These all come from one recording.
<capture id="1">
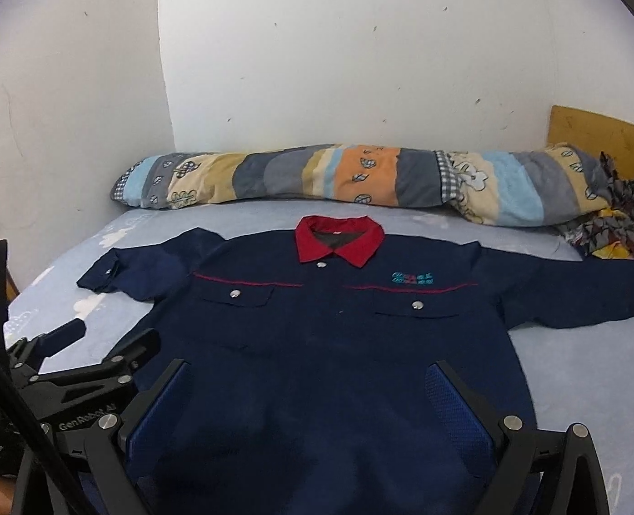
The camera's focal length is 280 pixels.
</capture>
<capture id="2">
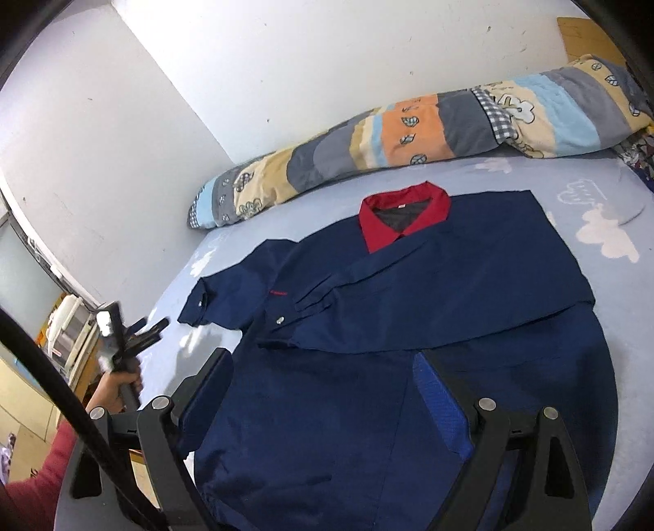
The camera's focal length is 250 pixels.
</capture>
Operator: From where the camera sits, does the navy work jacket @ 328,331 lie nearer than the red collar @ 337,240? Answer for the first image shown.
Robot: Yes
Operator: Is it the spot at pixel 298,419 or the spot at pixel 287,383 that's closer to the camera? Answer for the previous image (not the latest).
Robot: Should be the spot at pixel 298,419.
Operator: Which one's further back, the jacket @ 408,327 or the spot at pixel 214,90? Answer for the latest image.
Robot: The spot at pixel 214,90 is farther.
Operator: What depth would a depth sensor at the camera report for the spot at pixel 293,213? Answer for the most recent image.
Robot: The camera is 728 millimetres from the spot at pixel 293,213.
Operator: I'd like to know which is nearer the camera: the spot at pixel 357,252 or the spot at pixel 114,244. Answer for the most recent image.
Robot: Pretty sure it's the spot at pixel 357,252.
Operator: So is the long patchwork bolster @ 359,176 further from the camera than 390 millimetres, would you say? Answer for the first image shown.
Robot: Yes
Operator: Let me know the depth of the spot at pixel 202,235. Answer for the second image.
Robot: I'd estimate 1147 millimetres.
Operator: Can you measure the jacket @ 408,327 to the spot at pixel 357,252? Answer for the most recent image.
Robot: My estimate is 182 millimetres.
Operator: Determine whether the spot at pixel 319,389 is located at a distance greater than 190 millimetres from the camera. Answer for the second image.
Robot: Yes
